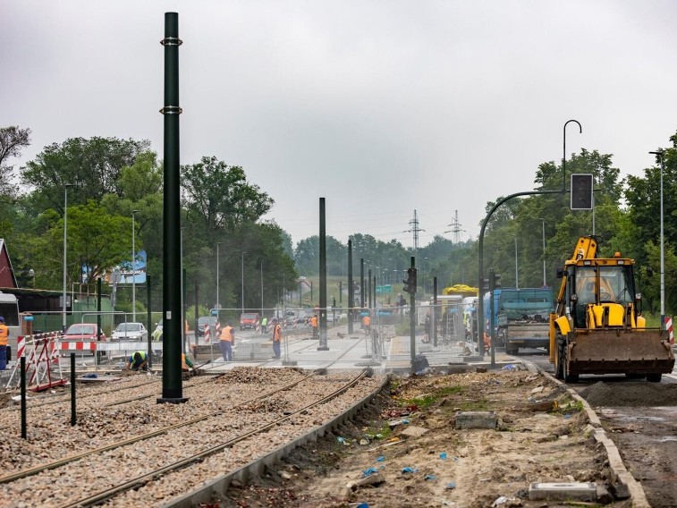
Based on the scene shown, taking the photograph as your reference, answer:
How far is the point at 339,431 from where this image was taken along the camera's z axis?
54.3 ft

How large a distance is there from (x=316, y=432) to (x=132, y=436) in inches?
104

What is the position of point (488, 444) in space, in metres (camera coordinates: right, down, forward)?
(1.94, 2.47, 13.78)

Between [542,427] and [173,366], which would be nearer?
[542,427]

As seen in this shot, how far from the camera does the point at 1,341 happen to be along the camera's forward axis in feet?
113

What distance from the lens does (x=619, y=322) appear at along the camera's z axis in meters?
25.4

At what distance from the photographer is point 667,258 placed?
7234 centimetres

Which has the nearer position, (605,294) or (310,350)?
(605,294)

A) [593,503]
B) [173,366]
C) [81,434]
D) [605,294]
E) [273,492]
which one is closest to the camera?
[593,503]

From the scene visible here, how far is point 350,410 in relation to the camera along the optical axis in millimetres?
18733

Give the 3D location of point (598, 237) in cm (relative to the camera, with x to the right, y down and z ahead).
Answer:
(683, -43, 2791)

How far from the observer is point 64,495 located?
10.2m

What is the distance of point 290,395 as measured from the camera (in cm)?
2359

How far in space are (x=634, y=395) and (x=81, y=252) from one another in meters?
61.3

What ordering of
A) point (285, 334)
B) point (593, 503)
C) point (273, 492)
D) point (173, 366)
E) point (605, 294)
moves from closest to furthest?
point (593, 503), point (273, 492), point (173, 366), point (605, 294), point (285, 334)

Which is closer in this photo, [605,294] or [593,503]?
[593,503]

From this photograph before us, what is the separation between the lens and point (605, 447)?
1192 cm

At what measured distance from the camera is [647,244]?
2910 inches

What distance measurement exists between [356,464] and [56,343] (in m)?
16.7

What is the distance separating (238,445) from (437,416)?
5.66 metres

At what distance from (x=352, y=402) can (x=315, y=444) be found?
6756 mm

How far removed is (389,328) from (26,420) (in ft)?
84.4

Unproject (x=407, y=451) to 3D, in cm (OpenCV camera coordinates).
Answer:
(89, 255, 1379)
